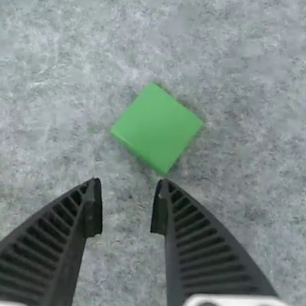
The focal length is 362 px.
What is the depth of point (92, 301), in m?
0.176
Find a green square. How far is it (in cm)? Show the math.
Location: (155, 127)
Opposite edges: (128, 106), (184, 149)
Size in pixels = √((184 - 128)² + (149 - 106)²) = 71 px
True size ≈ 3.6 cm
Distance from the camera = focal length · true size / size in pixels = 362 · 3.6 / 71 = 18.4 cm
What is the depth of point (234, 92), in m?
0.201
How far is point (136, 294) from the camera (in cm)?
17.7
